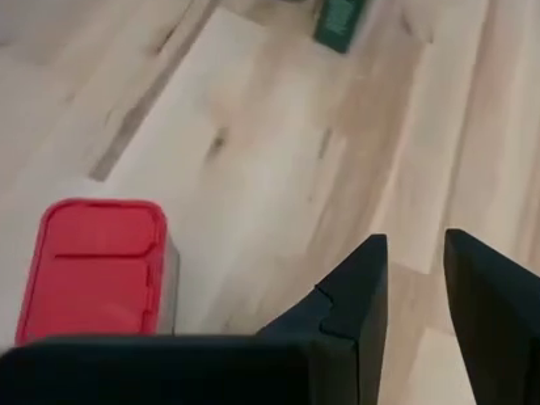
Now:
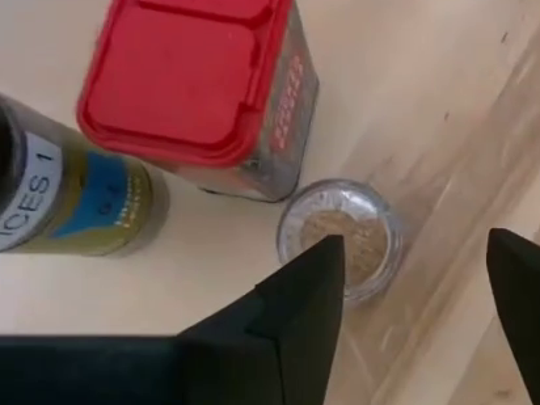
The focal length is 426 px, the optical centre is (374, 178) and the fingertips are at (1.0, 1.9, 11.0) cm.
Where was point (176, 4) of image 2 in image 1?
[84, 253]
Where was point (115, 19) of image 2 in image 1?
[37, 272]
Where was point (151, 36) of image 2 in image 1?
[68, 279]
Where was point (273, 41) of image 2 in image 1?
[158, 264]
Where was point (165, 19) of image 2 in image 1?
[77, 265]
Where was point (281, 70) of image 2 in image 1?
[164, 279]
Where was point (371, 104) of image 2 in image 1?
[222, 262]
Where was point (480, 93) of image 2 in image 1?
[299, 241]
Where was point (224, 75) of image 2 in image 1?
[127, 294]
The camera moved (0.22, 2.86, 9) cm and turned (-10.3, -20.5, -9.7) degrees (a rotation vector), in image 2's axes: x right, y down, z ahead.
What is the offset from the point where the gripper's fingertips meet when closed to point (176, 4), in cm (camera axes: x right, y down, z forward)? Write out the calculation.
In image 1: (84, 253)
Lens distortion: small
Corrected for the turn = (84, 253) rotated by (10.3, 20.5, 9.7) degrees = (270, 140)
Disparity in y = 140 - 4 = 136 px
Pixels from centre = 140 - 178 = -38 px
Depth = (focal length * move down - pixels from centre * move ahead) / disparity = (426 * 2.86 - (-38) * 9) / 136 = (1218.36 - (-342)) / 136 = 1560.36 / 136 = 11.5 cm
Right of the camera = (x - centre x) * depth / focal length = (176 - 374) * 11.5 / 426 = -5.3 cm
Down from the camera = (y - centre y) * depth / focal length = (4 - 178) * 11.5 / 426 = -4.7 cm
Offset = (right, down, depth) - fingertips = (-5.3, -4.7, 11.5) - (1.0, 1.9, 11.0) = (-6.3, -6.6, 0.5) cm
Between the fingers? no
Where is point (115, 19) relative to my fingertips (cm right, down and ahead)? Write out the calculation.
In image 1: (37, 272)
Lens distortion: small
Corrected for the turn = (37, 272) rotated by (10.3, 20.5, 9.7) degrees = (236, 148)
Disparity in y = 148 - 19 = 129 px
Pixels from centre = 148 - 178 = -30 px
Depth = (focal length * move down - pixels from centre * move ahead) / disparity = (426 * 2.86 - (-30) * 9) / 129 = (1218.36 - (-270)) / 129 = 1488.36 / 129 = 11.5 cm
Right of the camera = (x - centre x) * depth / focal length = (115 - 374) * 11.5 / 426 = -7.0 cm
Down from the camera = (y - centre y) * depth / focal length = (19 - 178) * 11.5 / 426 = -4.3 cm
Offset = (right, down, depth) - fingertips = (-7.0, -4.3, 11.5) - (1.0, 1.9, 11.0) = (-8.0, -6.2, 0.5) cm
Between the fingers? no
